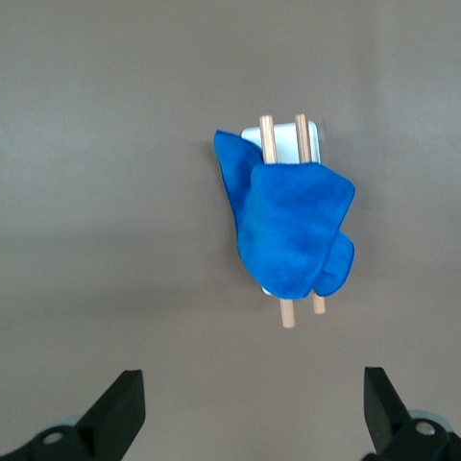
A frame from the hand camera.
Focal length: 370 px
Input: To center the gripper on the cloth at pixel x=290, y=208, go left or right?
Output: right
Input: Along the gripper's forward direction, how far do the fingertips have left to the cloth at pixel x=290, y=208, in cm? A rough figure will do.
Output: 24 cm
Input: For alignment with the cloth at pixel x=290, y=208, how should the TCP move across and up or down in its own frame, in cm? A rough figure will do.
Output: right by 2 cm, then up by 7 cm
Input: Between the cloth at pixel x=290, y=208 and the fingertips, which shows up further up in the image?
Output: the cloth at pixel x=290, y=208
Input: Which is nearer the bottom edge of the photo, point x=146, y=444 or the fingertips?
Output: point x=146, y=444
